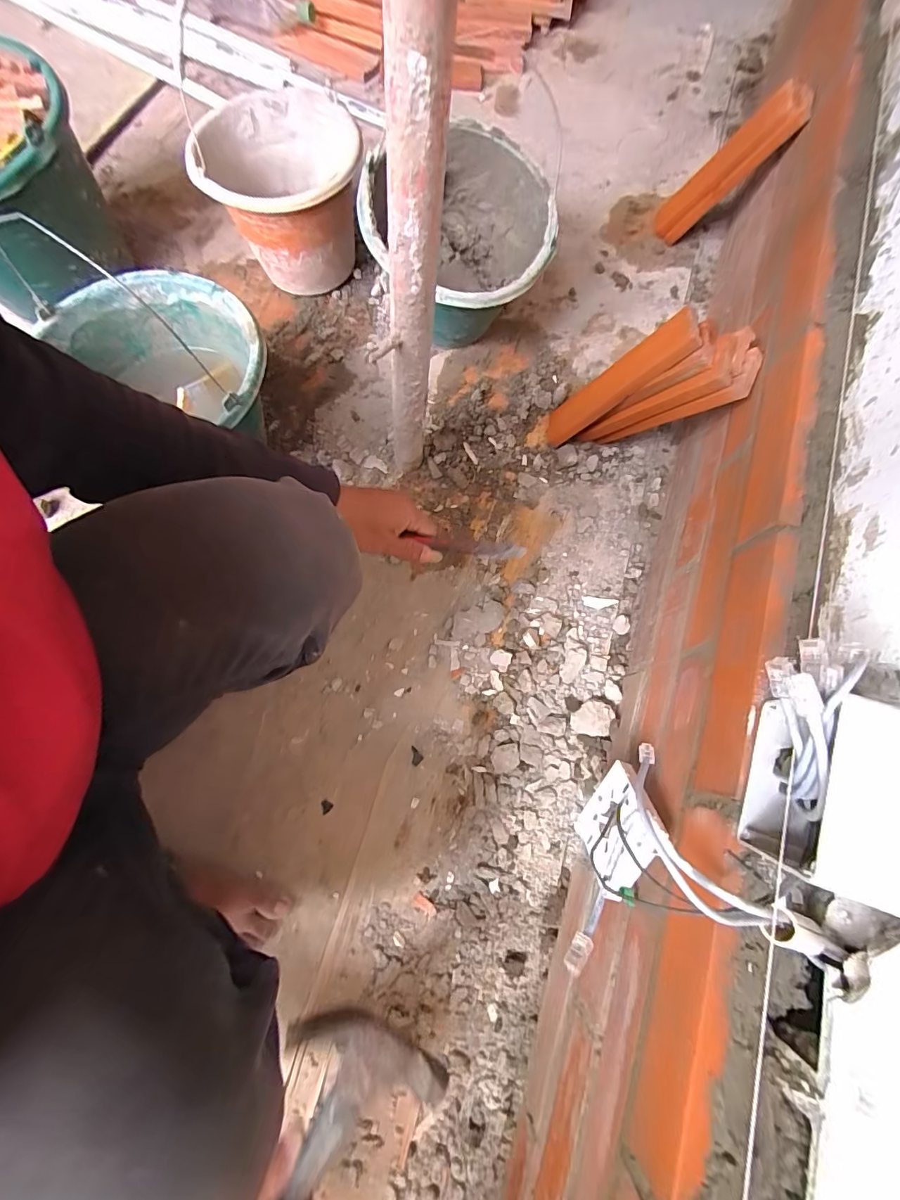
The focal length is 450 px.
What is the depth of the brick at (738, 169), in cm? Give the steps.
Edges: (659, 238), (809, 88)
Physical span ≈ 35.3 cm
Apparent span = √((809 - 659)² + (238 - 88)²) = 212 px
Depth = focal length · physical span / apparent span = 450 · 35.3 / 212 = 74.9 cm
